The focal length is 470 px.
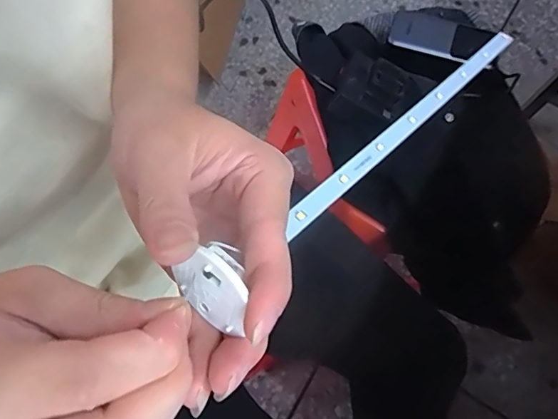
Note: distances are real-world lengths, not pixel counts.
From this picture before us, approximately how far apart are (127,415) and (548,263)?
3.102ft

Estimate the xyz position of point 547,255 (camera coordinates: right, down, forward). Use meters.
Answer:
(0.501, 0.086, 0.907)

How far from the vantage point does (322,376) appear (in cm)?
93.1

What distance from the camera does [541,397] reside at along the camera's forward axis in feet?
3.27

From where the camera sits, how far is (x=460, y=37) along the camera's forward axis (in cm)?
57.2

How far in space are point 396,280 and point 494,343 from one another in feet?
1.87

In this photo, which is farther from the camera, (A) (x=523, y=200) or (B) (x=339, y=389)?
(B) (x=339, y=389)

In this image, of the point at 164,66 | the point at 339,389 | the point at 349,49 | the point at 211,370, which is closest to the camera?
the point at 211,370

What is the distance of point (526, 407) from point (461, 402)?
0.16 m

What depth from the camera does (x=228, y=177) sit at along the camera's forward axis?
0.19 meters

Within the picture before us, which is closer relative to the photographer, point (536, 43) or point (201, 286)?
point (201, 286)

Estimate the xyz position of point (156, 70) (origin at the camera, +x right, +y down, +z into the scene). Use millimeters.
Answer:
(-62, -71, 233)

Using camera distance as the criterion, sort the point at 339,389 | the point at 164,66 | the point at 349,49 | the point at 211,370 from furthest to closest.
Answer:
the point at 339,389 > the point at 349,49 > the point at 164,66 > the point at 211,370

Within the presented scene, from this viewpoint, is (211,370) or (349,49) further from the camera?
(349,49)

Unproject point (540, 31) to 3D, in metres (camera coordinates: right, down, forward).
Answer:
(0.716, -0.488, 1.331)

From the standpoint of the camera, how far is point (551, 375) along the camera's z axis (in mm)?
990

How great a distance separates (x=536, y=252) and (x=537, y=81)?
537 mm

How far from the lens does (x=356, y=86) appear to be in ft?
1.70

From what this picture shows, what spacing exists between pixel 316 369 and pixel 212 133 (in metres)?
0.82

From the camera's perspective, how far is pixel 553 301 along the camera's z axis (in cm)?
90.4

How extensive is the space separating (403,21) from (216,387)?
549 mm

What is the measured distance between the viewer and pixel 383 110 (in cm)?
51.5

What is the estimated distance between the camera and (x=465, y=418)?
920 millimetres
